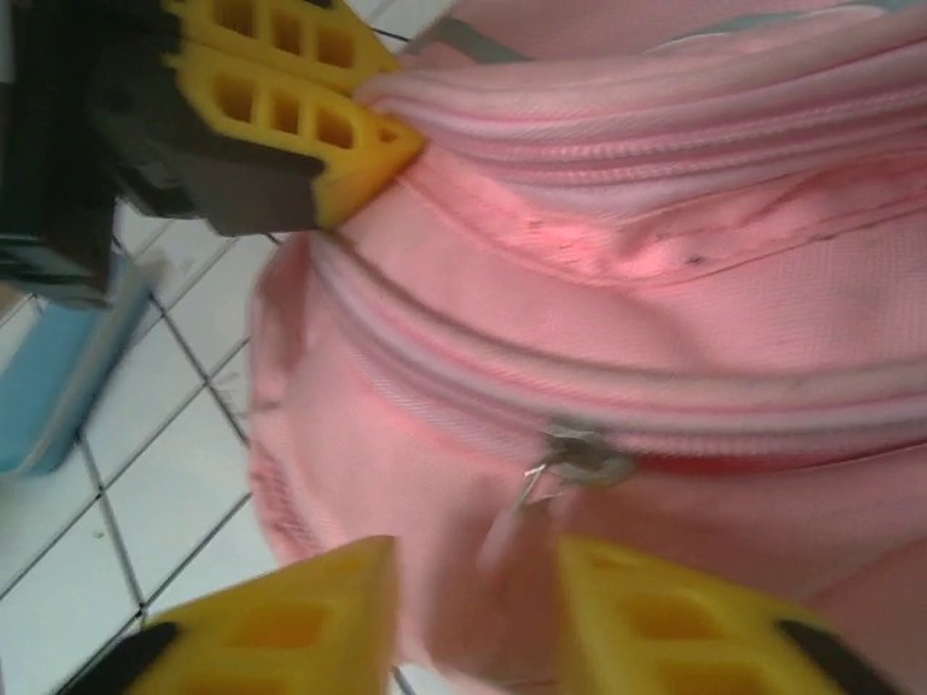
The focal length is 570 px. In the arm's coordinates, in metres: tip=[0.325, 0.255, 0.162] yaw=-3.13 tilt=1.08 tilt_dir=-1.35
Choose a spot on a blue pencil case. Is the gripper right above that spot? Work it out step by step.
Blue pencil case: at (55, 372)
Going straight down, the gripper lands at: (629, 651)
Error right in the picture ≈ -0.365 m
Error up in the picture ≈ 0.191 m
Picture right, in the arm's axes = (cos(yaw), sin(yaw)) = (cos(-3.13), sin(-3.13)) = (-1.000, -0.012)
Picture up, in the arm's axes = (-sin(yaw), cos(yaw)) = (0.012, -1.000)
Move = error right × picture right + error up × picture up = -0.365 × (-1.000, -0.012) + 0.191 × (0.012, -1.000) = (0.367, -0.187) m
Goal = tip + move = (0.325, 0.255) + (0.367, -0.187) = (0.692, 0.068) m
Length of the move = √(0.367² + (-0.187)²) = 0.412 m
Lined up (within 0.02 m)? 0.412 ≥ 0.02, so no
